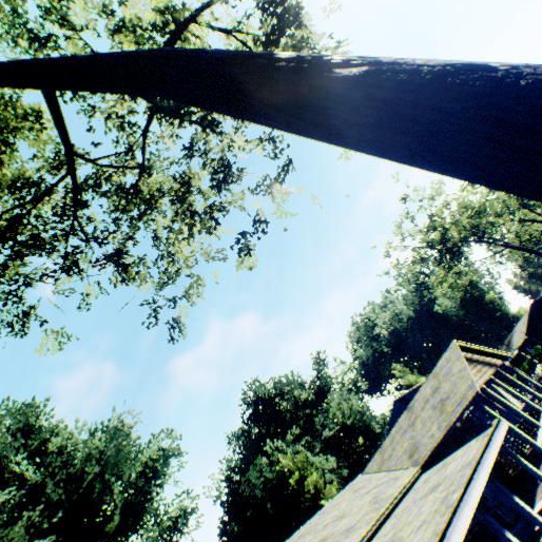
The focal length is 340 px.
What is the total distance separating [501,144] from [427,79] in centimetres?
52

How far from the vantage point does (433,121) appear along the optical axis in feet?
5.80

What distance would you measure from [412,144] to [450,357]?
64.5ft

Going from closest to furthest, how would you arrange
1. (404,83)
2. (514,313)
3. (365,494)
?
(404,83) < (365,494) < (514,313)

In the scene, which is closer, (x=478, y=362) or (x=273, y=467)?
(x=478, y=362)

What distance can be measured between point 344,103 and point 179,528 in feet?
137

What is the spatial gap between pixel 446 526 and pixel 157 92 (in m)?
9.51

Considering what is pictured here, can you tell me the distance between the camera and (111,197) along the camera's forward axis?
12.4 meters

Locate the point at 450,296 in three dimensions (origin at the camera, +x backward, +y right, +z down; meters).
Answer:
(-80.17, 40.66, 5.62)

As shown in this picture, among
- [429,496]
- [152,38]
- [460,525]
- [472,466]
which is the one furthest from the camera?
[429,496]

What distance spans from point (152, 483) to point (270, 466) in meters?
14.9

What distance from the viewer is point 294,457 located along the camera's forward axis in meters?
44.1

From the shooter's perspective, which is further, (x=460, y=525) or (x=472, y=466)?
(x=472, y=466)

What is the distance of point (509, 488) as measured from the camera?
17336 millimetres

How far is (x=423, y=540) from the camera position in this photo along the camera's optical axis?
24.7ft

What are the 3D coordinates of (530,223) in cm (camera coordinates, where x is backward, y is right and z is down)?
(-6627, 4843, -923)

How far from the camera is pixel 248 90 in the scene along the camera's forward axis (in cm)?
257

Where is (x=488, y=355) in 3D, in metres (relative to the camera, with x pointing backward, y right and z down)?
(-22.06, 13.37, 5.17)

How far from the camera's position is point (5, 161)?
8.68 metres

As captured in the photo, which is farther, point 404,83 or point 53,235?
point 53,235

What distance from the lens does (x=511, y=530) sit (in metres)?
13.9

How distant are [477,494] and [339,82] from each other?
35.1 ft

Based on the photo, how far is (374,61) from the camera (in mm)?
2022
